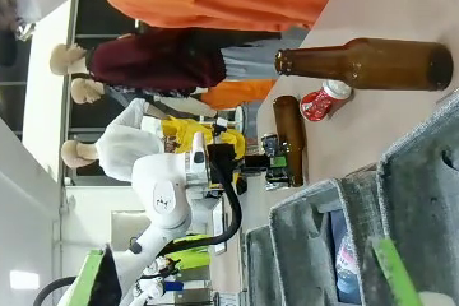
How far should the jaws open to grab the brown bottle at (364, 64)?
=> 5.1 cm
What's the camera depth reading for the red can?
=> 75.7 cm
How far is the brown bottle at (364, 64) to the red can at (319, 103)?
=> 31.6 cm
